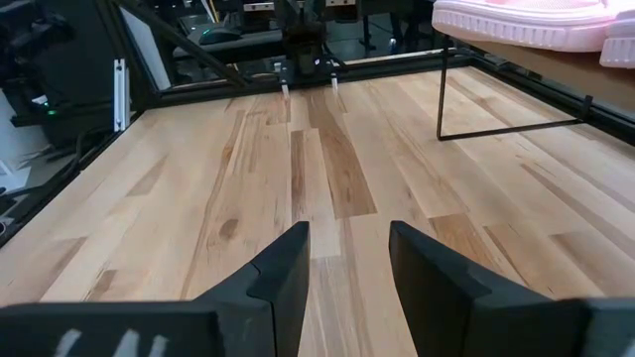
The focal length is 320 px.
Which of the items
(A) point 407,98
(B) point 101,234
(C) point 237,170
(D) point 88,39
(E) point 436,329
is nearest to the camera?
(E) point 436,329

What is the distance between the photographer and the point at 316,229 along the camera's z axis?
1.035ft

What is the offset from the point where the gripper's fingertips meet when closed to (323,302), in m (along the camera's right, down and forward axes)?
(-0.011, 0.076, 0.135)

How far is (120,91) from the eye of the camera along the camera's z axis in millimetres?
630

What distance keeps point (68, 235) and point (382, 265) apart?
1.106ft

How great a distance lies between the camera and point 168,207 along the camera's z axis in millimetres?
372

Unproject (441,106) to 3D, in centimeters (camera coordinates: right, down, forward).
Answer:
(16.2, -10.2, 44.5)

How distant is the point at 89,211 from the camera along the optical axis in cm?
38.1

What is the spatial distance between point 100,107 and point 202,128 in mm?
315

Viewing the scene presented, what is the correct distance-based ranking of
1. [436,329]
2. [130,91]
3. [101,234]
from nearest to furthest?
1. [436,329]
2. [101,234]
3. [130,91]

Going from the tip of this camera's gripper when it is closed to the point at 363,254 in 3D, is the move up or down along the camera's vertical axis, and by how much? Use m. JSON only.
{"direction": "down", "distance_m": 0.047}

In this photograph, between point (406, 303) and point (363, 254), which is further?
point (363, 254)

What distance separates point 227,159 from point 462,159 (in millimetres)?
315

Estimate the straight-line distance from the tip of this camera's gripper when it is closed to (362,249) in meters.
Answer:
0.184

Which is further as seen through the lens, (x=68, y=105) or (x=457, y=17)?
(x=68, y=105)

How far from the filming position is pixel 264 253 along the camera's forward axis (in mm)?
80

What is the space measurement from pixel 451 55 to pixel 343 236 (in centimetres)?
61.3

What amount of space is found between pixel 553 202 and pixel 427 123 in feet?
0.721

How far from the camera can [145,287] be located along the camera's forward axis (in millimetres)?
275

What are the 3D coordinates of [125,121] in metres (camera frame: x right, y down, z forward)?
(-0.386, -0.113, 0.618)

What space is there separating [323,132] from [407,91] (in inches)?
8.68

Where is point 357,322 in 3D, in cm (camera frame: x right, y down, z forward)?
(2.4, 10.2, 22.8)

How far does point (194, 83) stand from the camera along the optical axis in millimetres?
754

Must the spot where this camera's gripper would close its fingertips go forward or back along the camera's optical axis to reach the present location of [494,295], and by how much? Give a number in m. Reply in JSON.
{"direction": "back", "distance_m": 0.049}

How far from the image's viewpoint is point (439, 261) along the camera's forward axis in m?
0.075

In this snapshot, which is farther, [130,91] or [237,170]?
[130,91]

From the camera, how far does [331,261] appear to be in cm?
27.9
